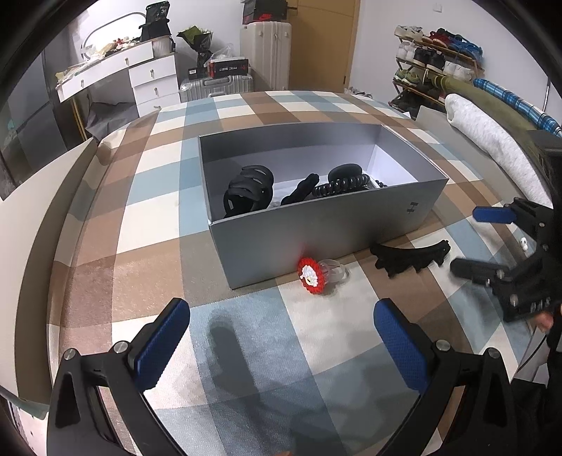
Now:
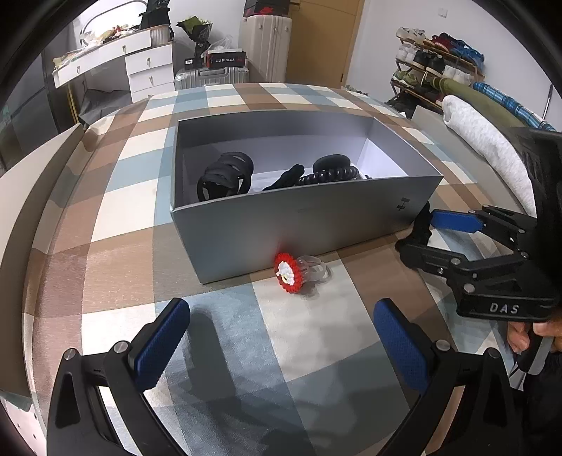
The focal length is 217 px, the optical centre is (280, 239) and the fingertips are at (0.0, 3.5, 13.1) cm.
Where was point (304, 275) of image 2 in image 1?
[326, 277]
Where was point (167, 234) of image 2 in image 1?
[193, 244]
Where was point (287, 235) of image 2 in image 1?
[309, 241]
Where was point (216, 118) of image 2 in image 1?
[234, 134]
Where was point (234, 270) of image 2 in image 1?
[261, 275]
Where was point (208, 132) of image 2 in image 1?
[228, 147]
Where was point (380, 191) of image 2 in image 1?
[391, 198]
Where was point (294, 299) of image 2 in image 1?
[317, 299]
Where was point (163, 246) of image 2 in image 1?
[190, 255]
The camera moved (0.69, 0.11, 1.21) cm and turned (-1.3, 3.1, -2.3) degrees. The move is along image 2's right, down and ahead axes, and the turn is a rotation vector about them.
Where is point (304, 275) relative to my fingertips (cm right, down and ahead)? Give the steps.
Match in image 1: (326, 277)
Lens distortion: small
Without the rotation = (326, 277) rotated by (1.3, -3.1, 2.3) degrees = (312, 273)
Disparity in x = 312 - 304 = 8 px, too small to triangulate
Depth by eye ≈ 12.8 cm
Right of the camera = (x - centre x) × depth / focal length = (304 - 280) × 12.8 / 217 = 1.4 cm
Down from the camera = (y - centre y) × depth / focal length = (275 - 239) × 12.8 / 217 = 2.1 cm
Offset = (right, down, depth) - fingertips = (1.4, 2.1, 12.8) - (0.0, 3.5, 13.1) = (1.4, -1.4, -0.3) cm
Between the fingers? maybe
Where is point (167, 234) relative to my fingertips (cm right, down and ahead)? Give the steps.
Match in image 1: (193, 244)
Lens distortion: too large to triangulate
Depth by eye ≈ 14.5 cm
Right of the camera ≈ -8.4 cm
Down from the camera ≈ -0.4 cm
Offset = (right, down, depth) - fingertips = (-8.4, -0.4, 14.5) - (0.0, 3.5, 13.1) = (-8.4, -3.9, 1.4) cm
Between the fingers? no
